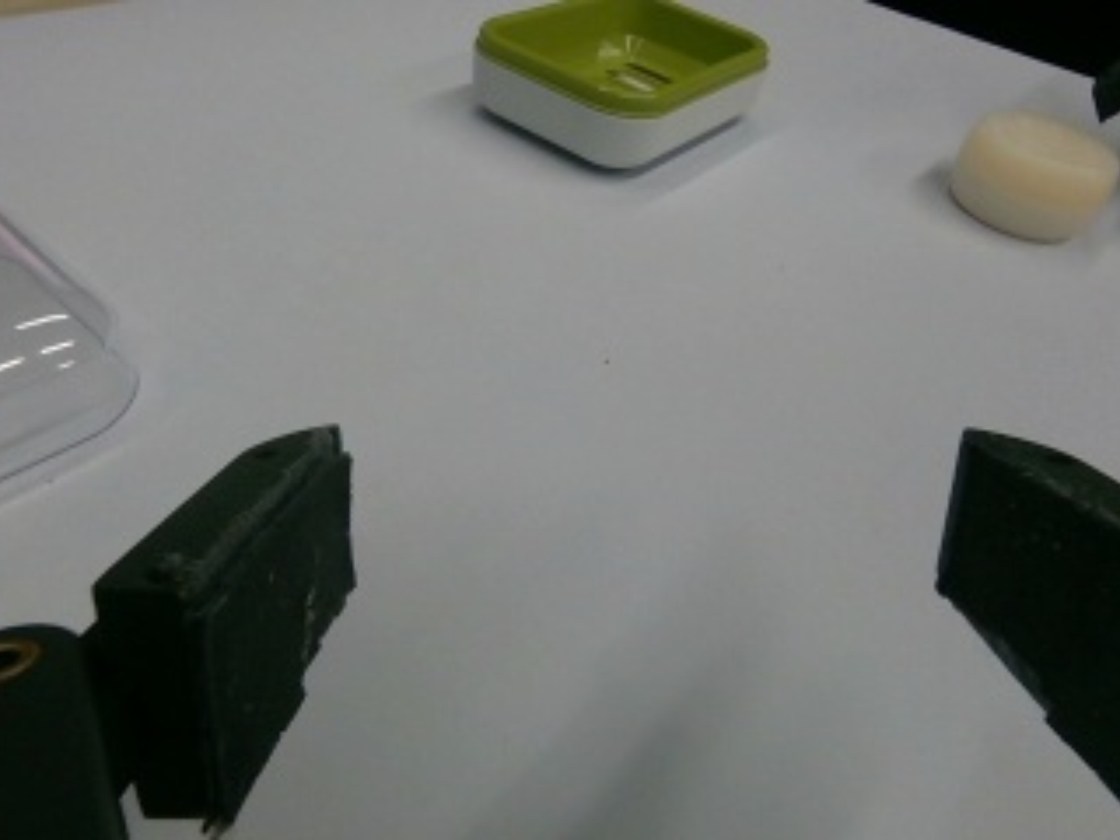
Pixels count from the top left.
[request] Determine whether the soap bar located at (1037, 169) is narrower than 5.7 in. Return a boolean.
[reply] True
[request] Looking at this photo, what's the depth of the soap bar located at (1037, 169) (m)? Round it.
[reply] Looks like 0.32 m.
